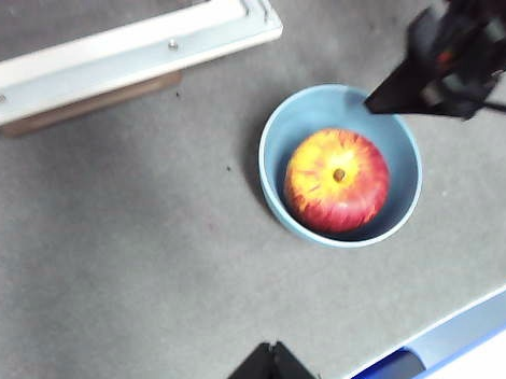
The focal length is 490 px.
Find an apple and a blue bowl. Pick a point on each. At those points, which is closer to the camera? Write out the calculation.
Apple: at (338, 174), depth ~ 33.1 cm
Blue bowl: at (317, 108), depth ~ 36.7 cm
Comparison: 33.1 < 36.7
Closer to the camera: apple
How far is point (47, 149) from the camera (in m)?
0.362
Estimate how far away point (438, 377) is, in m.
0.379
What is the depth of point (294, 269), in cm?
37.6
